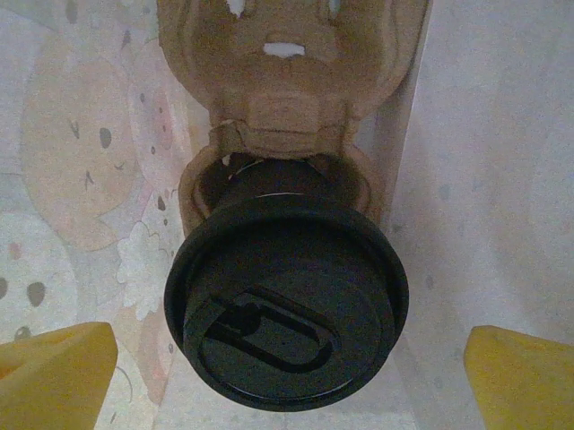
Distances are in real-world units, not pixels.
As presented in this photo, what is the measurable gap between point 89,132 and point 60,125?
0.01 m

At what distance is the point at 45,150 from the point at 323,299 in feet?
0.29

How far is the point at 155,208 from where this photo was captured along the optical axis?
16.6cm

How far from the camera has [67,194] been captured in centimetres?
10.4

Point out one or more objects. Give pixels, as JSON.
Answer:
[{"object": "coffee", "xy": [286, 309]}]

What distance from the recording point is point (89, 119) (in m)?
0.11

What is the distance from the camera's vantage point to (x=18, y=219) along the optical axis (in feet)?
0.28

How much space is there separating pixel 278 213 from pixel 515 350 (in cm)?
7.1

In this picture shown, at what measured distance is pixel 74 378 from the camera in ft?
0.26

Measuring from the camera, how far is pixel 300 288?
0.345ft

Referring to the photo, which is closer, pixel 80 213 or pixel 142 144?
pixel 80 213

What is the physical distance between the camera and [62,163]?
0.10m

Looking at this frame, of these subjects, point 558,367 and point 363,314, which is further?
point 363,314

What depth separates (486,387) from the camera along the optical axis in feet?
0.28

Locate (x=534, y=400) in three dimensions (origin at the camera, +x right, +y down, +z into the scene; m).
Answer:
(0.049, 0.037, 0.069)

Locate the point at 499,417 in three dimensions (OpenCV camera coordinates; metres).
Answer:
(0.049, 0.047, 0.081)

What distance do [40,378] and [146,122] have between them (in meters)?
0.12

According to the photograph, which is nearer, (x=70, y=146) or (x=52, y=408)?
(x=52, y=408)
